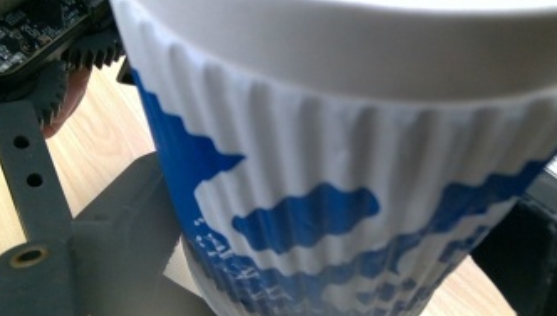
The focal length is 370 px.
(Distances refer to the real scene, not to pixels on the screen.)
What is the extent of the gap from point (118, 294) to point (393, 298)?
0.050 m

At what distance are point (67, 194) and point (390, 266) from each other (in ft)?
1.427

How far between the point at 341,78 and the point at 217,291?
6.0 cm

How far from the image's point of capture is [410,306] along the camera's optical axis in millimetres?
75

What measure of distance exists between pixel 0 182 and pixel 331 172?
0.494 metres

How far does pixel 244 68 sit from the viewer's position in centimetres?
3.9

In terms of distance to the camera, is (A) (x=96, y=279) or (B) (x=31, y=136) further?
(B) (x=31, y=136)

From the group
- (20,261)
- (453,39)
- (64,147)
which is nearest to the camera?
(453,39)

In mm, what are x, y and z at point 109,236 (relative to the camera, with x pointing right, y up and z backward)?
(-29, -13, -63)

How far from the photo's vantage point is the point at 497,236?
0.264 ft

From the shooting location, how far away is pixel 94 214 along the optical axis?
0.065 meters

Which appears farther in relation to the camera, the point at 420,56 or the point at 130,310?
the point at 130,310

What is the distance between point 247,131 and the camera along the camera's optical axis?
4.4 centimetres

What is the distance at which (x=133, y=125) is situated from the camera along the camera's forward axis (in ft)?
1.516

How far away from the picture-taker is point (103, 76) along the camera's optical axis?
50.3 centimetres

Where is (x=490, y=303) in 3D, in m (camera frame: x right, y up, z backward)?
(0.207, -0.141, -0.356)

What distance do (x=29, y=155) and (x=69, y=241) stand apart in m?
0.050

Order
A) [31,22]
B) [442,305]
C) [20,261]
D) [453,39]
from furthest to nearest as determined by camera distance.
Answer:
[442,305], [31,22], [20,261], [453,39]

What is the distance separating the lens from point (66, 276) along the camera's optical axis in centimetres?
5.6

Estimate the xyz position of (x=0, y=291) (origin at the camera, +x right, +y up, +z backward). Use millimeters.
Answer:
(-40, -19, -53)

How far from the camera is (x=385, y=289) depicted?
6.6cm

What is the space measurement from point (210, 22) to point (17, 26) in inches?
3.35

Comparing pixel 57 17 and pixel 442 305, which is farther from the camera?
pixel 442 305
